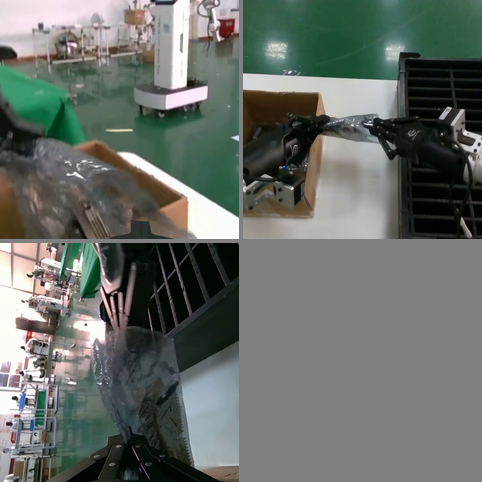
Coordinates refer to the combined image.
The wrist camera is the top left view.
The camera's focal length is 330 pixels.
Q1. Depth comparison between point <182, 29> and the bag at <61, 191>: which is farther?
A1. Point <182, 29>

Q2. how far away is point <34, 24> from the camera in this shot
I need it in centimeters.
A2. 534.7 cm

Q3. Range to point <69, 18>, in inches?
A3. 221.2 in

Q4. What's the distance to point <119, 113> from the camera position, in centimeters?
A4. 338.9 cm

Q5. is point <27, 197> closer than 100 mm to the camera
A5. No

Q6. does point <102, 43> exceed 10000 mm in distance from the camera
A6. No

